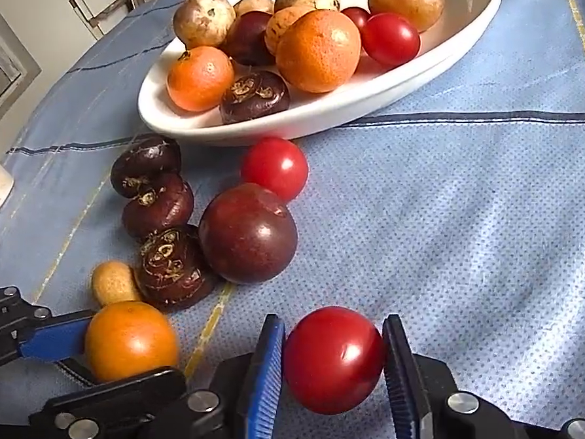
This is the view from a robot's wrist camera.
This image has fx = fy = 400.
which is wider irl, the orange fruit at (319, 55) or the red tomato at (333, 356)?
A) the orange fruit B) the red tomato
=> A)
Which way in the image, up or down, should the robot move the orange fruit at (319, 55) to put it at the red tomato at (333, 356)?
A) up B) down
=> B)
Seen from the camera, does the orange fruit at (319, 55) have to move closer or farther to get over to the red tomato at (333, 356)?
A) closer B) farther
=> A)
